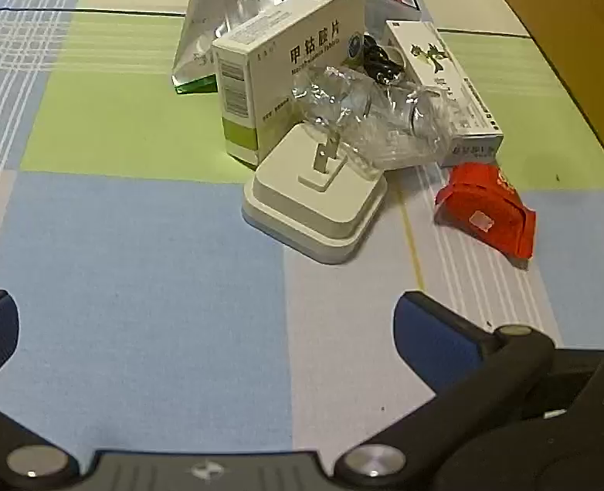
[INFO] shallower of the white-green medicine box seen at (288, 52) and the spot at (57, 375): The spot at (57, 375)
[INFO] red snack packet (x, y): (485, 210)
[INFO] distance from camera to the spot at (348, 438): 0.244 m
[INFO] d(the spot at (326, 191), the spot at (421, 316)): 0.162 m
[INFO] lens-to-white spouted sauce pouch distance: No white spouted sauce pouch in this image
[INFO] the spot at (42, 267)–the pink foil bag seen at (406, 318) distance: No pink foil bag visible
